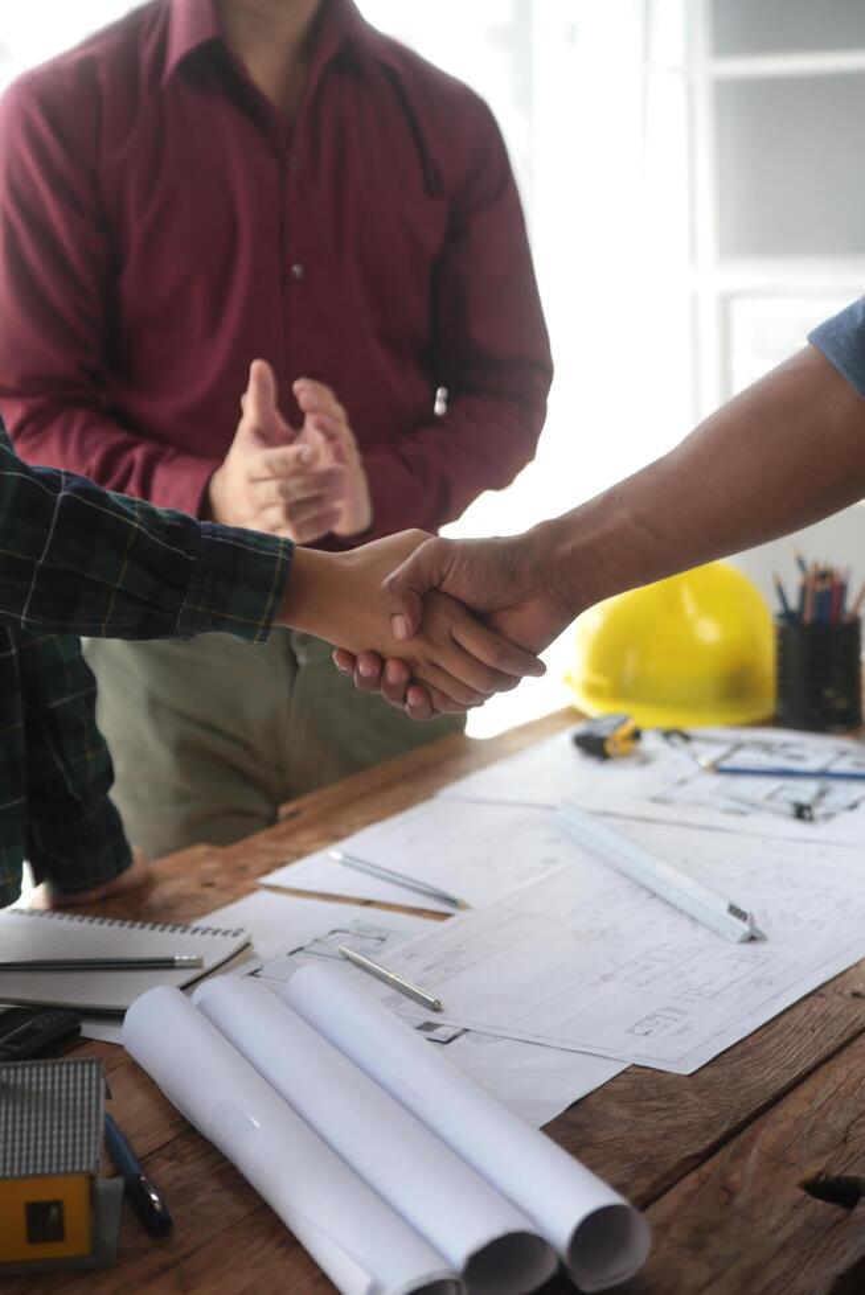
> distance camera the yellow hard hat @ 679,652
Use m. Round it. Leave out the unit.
2.8
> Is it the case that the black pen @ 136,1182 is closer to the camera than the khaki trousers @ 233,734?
yes
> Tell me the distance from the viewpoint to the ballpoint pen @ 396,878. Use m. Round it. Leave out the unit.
2.2
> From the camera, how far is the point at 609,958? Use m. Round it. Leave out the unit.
2.0
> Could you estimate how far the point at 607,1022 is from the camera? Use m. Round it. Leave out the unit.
1.8
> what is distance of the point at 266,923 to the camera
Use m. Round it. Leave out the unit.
2.1
